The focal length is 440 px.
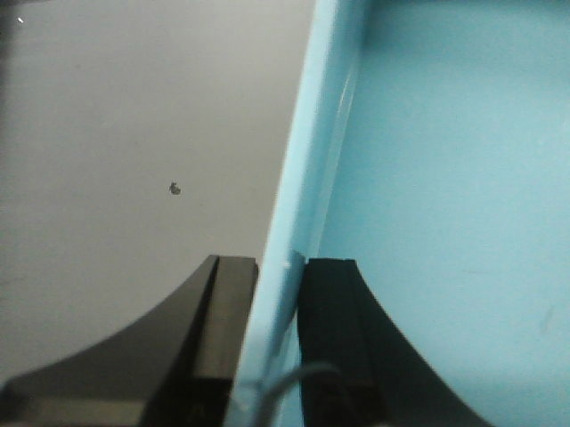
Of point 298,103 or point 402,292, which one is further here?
point 402,292

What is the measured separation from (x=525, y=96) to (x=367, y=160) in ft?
0.221

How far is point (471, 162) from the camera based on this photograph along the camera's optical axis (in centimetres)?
17.7

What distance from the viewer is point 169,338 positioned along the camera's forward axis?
7.5 centimetres

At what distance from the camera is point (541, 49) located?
0.605 feet

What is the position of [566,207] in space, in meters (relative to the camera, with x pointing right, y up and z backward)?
(0.117, -0.006, -0.177)

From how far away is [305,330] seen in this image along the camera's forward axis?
0.087 m

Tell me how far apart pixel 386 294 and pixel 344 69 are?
0.096 meters

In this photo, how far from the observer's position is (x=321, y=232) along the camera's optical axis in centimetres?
18.9

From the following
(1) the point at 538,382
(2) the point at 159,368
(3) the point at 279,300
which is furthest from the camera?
(1) the point at 538,382

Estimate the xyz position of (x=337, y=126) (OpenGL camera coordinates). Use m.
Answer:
(0.027, 0.029, -0.190)

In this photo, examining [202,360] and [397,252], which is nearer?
[202,360]

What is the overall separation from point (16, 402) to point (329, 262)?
7.6cm

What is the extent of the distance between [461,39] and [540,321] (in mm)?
120

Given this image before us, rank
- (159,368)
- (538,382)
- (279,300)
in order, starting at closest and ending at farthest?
(159,368)
(279,300)
(538,382)

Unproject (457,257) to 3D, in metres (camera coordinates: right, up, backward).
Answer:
(0.073, -0.026, -0.177)

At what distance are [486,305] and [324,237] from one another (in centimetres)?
6.9

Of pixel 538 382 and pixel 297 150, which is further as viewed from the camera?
pixel 538 382

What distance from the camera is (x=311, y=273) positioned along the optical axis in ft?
0.352

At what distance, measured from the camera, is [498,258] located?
0.175m

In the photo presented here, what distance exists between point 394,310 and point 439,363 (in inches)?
1.06

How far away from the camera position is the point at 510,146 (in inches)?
6.97

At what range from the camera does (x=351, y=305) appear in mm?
93
